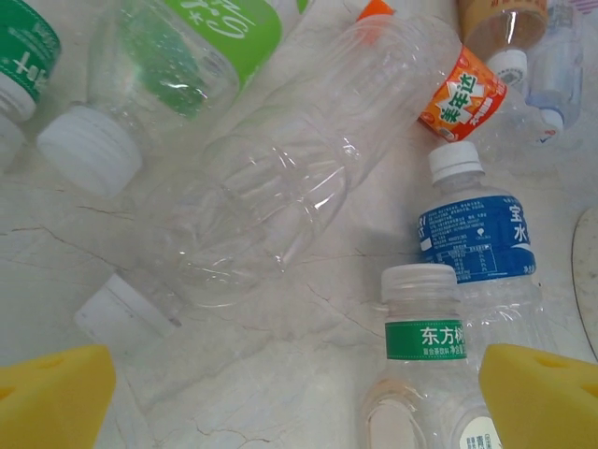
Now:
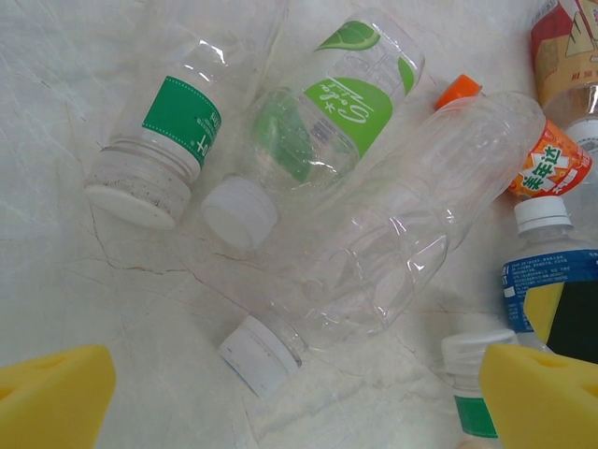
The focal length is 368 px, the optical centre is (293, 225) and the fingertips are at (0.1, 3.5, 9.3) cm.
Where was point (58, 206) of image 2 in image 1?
out of view
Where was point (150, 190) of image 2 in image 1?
out of view
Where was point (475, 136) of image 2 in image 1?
[379, 57]
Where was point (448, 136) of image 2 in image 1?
[349, 57]
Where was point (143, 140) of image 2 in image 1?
out of view
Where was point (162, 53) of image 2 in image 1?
out of view
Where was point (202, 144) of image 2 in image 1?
[25, 64]
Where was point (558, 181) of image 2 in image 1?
[474, 112]
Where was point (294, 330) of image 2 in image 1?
[166, 286]
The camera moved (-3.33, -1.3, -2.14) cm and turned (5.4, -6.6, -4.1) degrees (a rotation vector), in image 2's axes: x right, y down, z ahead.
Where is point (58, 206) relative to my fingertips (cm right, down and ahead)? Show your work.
Match in image 1: out of view, so can't triangulate
Depth ~ 16.5 cm
Right of the camera ~ -10.7 cm
Down from the camera ~ -0.9 cm
Offset = (right, down, depth) - fingertips = (-10.7, -0.9, 16.5) - (0.1, 3.5, 9.3) = (-10.8, -4.4, 7.2) cm
If I closed now, would that point be between the fingertips? no
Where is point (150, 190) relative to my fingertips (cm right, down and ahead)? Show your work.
Match in image 1: out of view, so can't triangulate
Depth ~ 14.2 cm
Right of the camera = (x - centre x) * depth / focal length = (150 - 293) * 14.2 / 368 = -5.5 cm
Down from the camera = (y - centre y) * depth / focal length = (190 - 225) * 14.2 / 368 = -1.4 cm
Offset = (right, down, depth) - fingertips = (-5.5, -1.4, 14.2) - (0.1, 3.5, 9.3) = (-5.6, -4.9, 4.9) cm
If I closed now, would that point be between the fingertips? no
